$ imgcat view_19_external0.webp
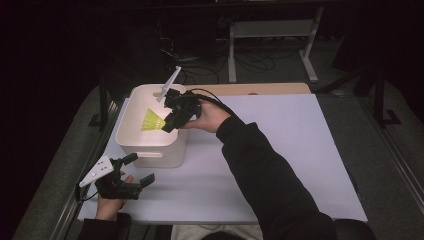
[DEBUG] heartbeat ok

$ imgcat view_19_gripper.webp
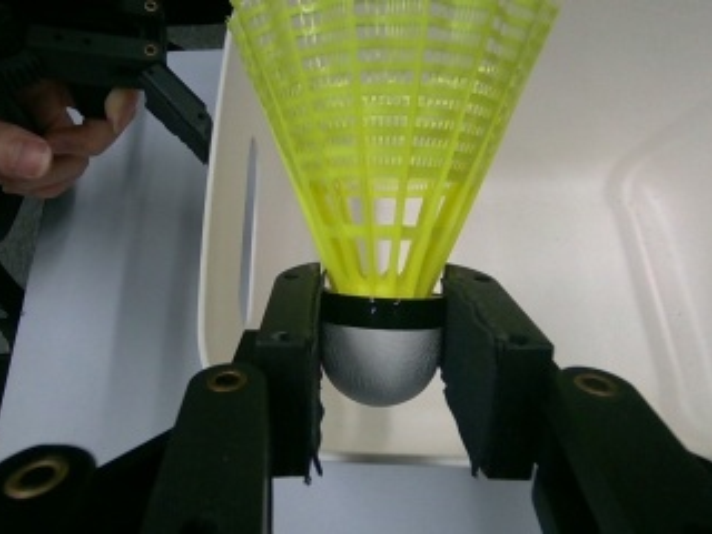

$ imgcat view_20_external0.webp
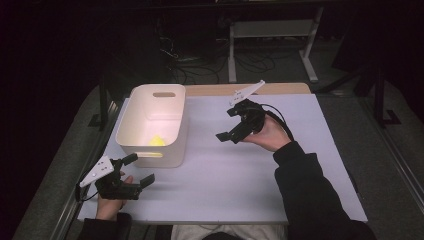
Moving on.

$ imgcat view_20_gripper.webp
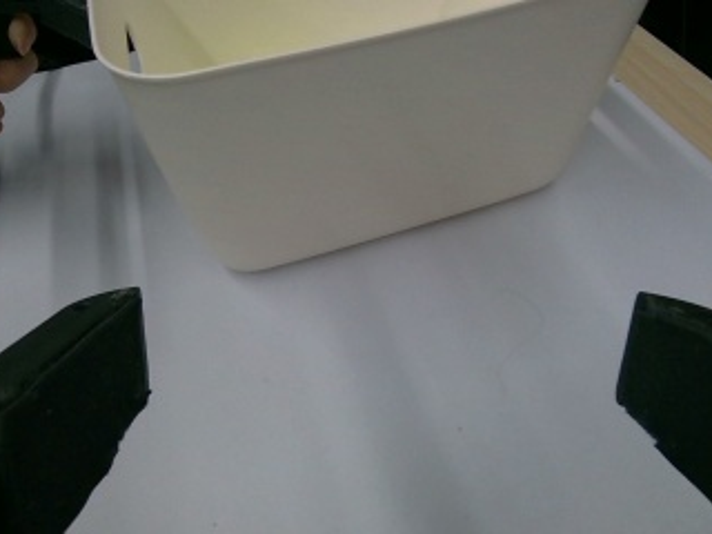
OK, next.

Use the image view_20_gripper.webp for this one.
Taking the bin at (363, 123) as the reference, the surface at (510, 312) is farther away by 6.4 cm.
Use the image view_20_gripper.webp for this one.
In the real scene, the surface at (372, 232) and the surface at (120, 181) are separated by 19.5 cm, point to point.
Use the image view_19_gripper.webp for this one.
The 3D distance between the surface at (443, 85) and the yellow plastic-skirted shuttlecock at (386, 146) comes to 1.2 cm.
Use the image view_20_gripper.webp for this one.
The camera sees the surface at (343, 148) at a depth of 22.5 cm.
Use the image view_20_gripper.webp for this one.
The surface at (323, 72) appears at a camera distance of 18.7 cm.
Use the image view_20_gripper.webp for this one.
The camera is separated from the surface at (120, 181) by 34.8 cm.
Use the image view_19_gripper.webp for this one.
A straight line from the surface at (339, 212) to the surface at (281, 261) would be 16.1 cm long.
